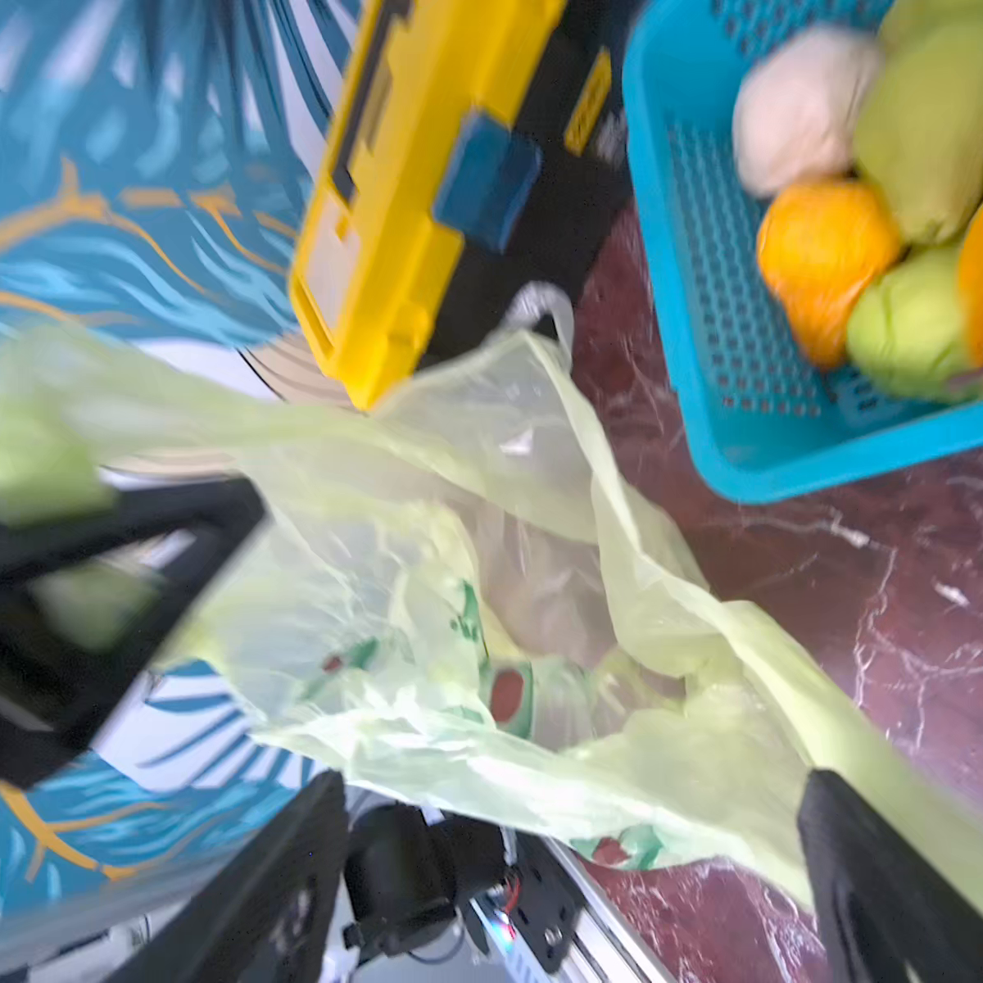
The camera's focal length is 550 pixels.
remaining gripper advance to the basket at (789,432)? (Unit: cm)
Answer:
Looks like 21.2 cm.
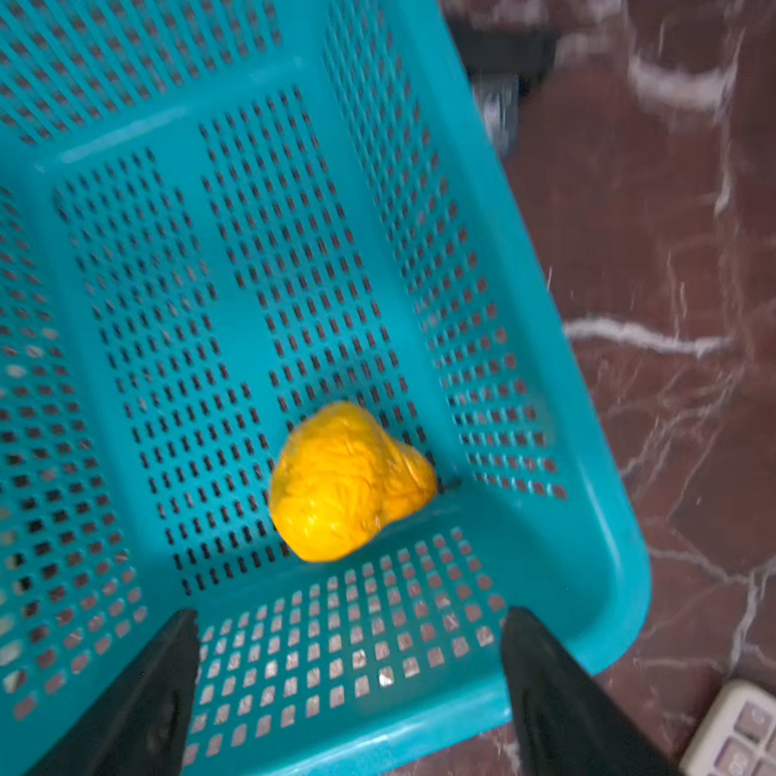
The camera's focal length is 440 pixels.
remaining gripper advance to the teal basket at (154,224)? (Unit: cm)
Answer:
Looks like 22.2 cm.
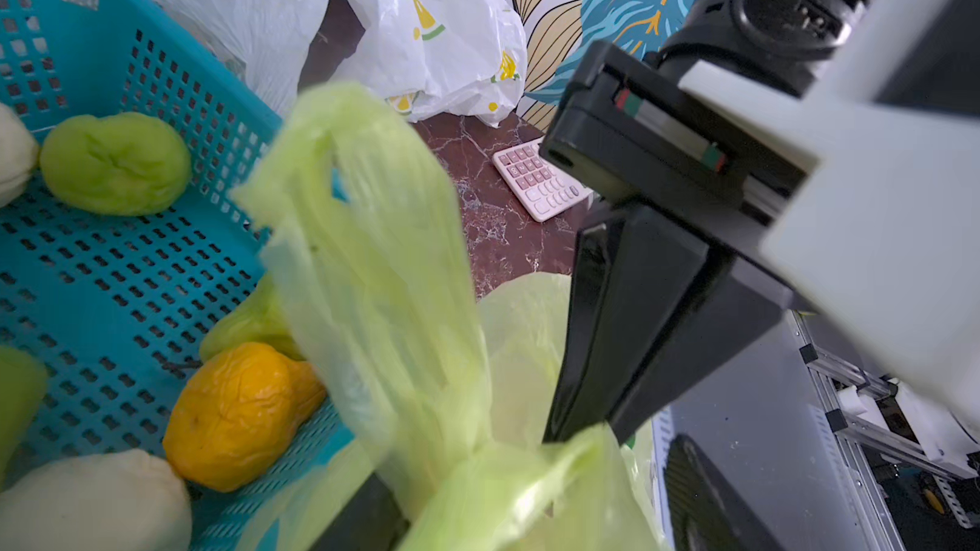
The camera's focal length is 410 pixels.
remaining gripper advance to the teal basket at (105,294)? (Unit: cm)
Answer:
Looks like 15.9 cm.
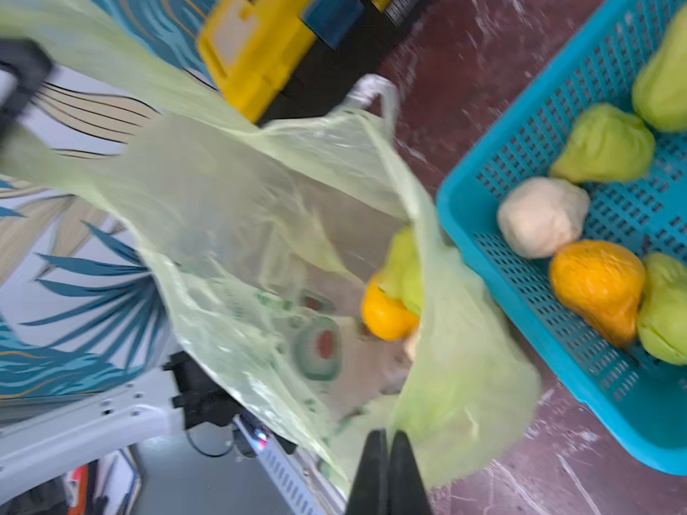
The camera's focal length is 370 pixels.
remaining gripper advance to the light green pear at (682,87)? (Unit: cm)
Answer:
Looks like 26.3 cm.
